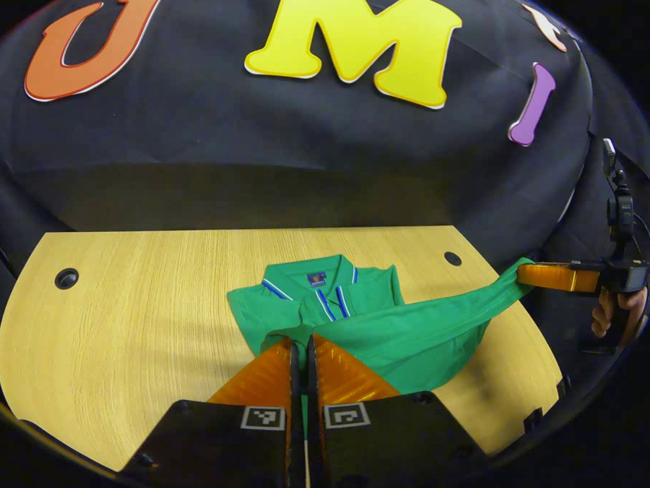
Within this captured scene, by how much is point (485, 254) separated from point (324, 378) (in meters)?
0.710

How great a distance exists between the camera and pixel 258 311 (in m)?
0.282

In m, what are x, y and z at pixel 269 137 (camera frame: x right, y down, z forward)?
(-0.078, -0.173, 0.293)

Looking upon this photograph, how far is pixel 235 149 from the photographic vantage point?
0.289 m

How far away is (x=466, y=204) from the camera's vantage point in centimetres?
49.7

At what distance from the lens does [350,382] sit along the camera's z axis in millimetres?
88

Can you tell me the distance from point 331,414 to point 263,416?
24 mm

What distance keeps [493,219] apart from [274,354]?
647 mm

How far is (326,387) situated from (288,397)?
18 millimetres

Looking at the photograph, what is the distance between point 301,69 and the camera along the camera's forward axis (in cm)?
22.1

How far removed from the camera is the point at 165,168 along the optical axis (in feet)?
0.882

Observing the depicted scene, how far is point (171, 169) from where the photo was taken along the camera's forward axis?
27.4 centimetres

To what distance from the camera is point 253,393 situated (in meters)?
0.076

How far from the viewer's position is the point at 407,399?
0.214 feet

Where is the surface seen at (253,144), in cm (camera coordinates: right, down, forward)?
(-10.0, -16.3, 29.3)

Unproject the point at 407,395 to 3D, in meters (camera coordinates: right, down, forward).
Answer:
(0.034, 0.067, 0.068)
